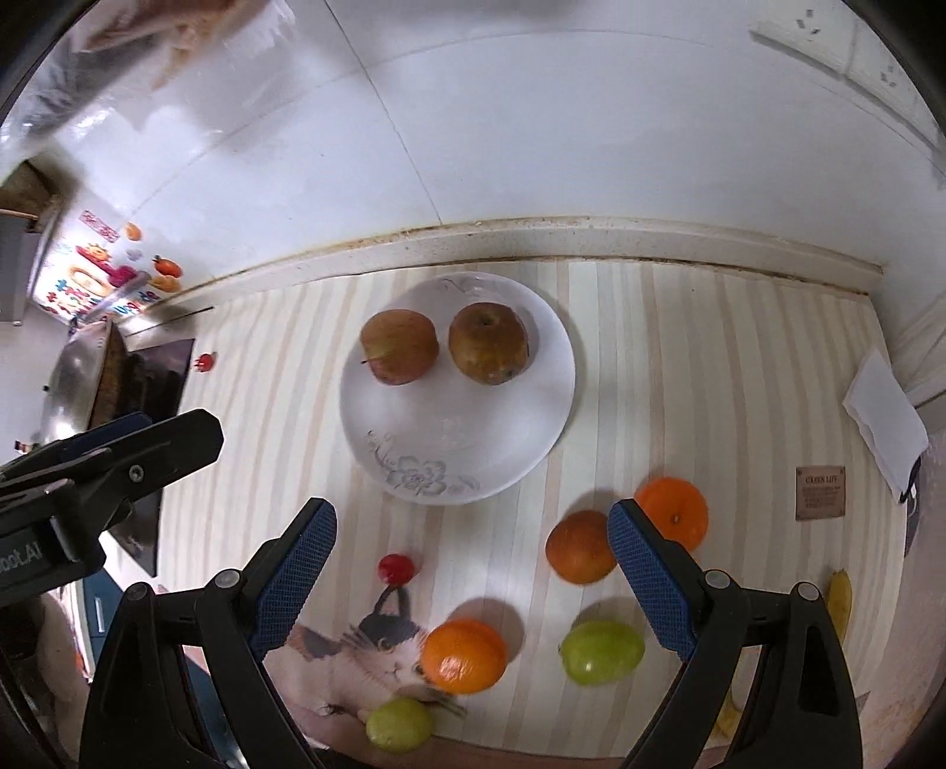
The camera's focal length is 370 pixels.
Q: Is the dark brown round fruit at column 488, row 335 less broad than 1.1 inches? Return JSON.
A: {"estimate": false}
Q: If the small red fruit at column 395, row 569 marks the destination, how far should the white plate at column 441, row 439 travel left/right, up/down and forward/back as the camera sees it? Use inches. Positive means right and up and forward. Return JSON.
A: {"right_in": -1.4, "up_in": -4.1, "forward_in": -1.5}
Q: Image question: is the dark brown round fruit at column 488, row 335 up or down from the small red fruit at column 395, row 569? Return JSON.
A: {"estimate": "up"}
